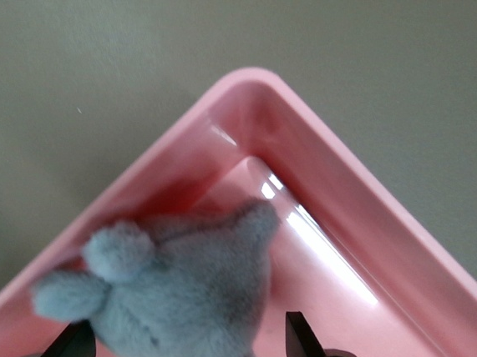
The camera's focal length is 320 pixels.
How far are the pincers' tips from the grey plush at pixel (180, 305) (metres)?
The fingertips are 0.04 metres from the grey plush at pixel (180, 305).
